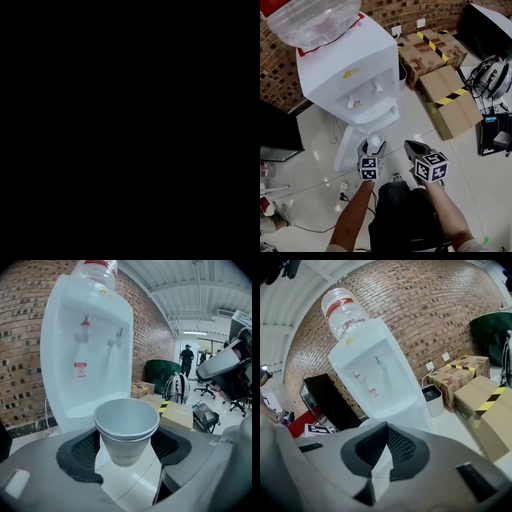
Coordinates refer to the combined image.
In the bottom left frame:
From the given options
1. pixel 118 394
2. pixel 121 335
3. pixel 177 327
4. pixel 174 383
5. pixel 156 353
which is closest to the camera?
pixel 121 335

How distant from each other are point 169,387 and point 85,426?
98.0cm

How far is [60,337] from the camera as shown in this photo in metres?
0.096

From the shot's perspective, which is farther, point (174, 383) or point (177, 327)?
point (177, 327)

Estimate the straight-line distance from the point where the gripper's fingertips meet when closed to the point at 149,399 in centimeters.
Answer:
68.2

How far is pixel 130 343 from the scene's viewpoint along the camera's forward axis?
254 mm

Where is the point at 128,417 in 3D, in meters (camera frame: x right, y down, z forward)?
(0.004, 0.042, 0.093)

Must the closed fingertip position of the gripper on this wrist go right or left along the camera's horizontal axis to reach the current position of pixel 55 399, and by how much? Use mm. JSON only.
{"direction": "left", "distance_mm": 144}

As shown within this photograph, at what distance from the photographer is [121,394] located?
0.942 feet

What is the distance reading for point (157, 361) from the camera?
114.5 centimetres

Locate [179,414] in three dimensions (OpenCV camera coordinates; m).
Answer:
(0.418, 0.222, 0.492)

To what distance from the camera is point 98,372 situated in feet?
0.688

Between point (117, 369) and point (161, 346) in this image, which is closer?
point (117, 369)

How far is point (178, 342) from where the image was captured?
341.7 cm

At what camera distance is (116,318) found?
179mm

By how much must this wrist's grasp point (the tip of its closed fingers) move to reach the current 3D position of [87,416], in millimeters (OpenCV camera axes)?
(-96, 21, 55)

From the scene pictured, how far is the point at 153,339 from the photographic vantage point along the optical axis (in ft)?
5.031

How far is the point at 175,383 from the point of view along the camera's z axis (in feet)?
2.712

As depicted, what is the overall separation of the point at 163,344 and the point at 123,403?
2.637 m

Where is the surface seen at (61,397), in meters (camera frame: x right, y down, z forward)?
(-0.136, 0.024, 0.124)

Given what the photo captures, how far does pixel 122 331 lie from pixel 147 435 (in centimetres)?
27.3

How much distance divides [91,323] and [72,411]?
21.5 centimetres

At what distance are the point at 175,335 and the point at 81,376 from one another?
15.899 ft

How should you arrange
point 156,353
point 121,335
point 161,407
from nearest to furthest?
point 121,335 → point 161,407 → point 156,353

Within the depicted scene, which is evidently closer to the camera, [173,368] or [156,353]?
[173,368]

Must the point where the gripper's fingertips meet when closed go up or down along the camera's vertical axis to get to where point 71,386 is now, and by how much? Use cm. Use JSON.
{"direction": "up", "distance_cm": 5.4}

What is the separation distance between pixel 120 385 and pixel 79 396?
148mm
